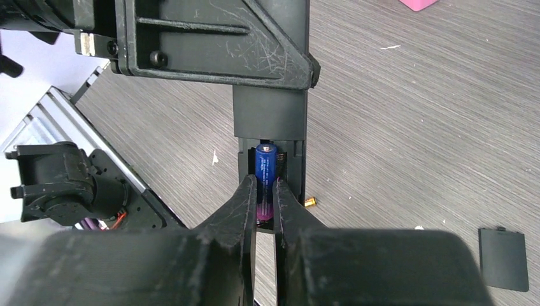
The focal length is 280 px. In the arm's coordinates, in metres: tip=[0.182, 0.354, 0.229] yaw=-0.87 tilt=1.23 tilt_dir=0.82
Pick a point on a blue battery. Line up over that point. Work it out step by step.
Blue battery: at (266, 160)
Where the gripper would land: (321, 220)
Offset right in the image ~ 0.005 m, after correcting for the viewing angle (in raw pixels, the point is left of the landing spot)
Offset up in the image ~ 0.009 m
Image right, in the arm's axes = (cos(yaw), sin(yaw)) = (cos(-0.87), sin(-0.87)) = (0.645, -0.764)
Image up, in the arm's axes = (-sin(yaw), cos(yaw)) = (0.764, 0.645)
Move = offset right * image right + offset up * image up = 0.005 * (0.645, -0.764) + 0.009 * (0.764, 0.645) = (0.010, 0.002) m
Goal = tip + move = (0.182, 0.354) + (0.010, 0.002) = (0.192, 0.356) m
Distance to move = sqrt(0.010**2 + 0.002**2) = 0.010 m
Lined up to begin with (within 0.02 m)? 0.010 < 0.02, so yes
